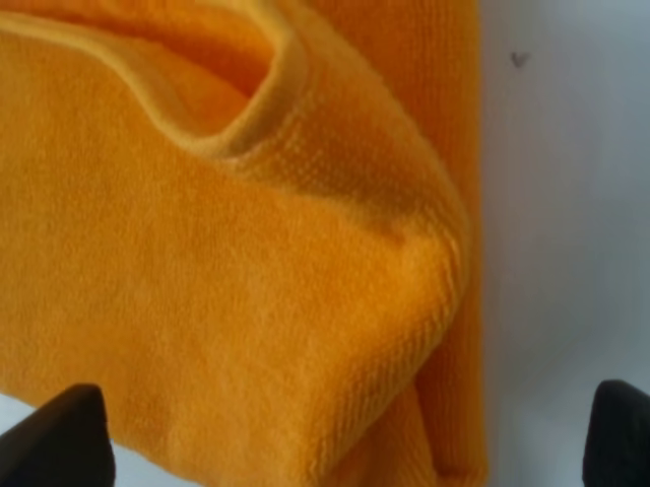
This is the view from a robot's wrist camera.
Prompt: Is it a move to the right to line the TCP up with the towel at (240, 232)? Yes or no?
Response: no

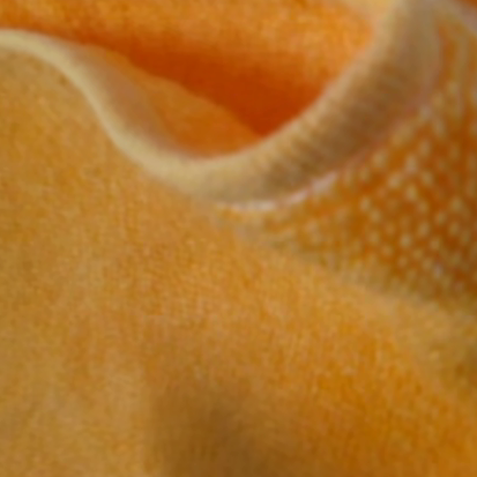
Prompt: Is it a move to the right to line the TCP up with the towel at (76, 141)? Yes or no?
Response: no

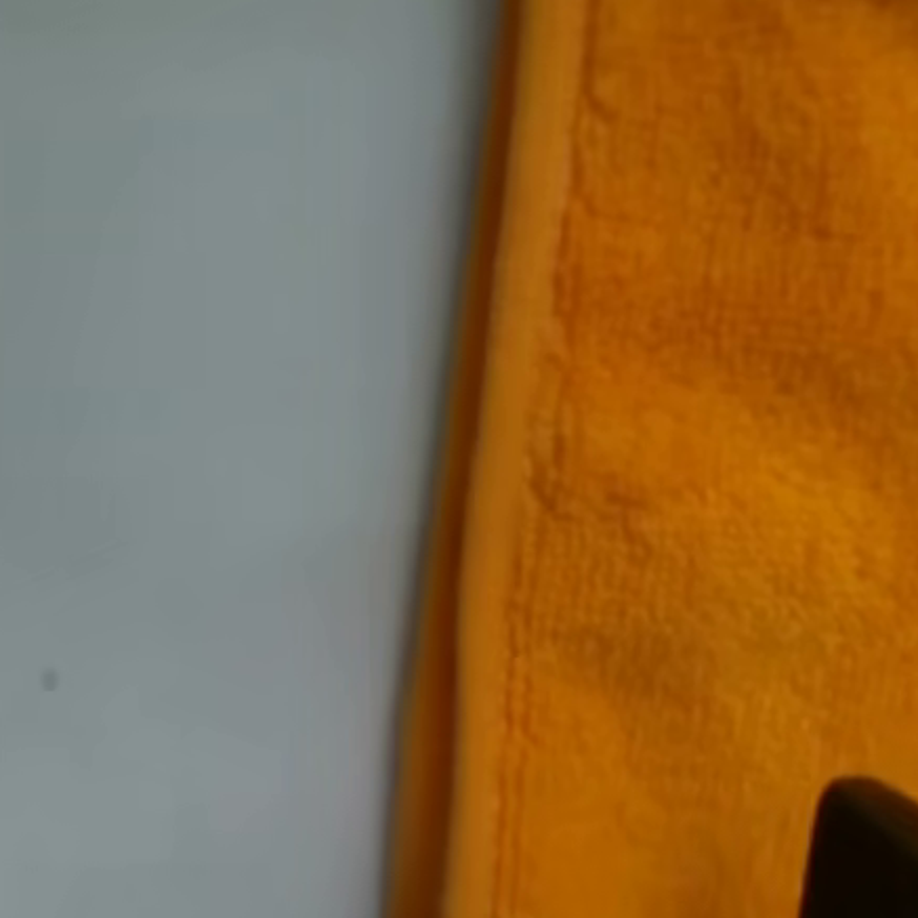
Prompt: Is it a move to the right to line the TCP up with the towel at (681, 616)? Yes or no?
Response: yes

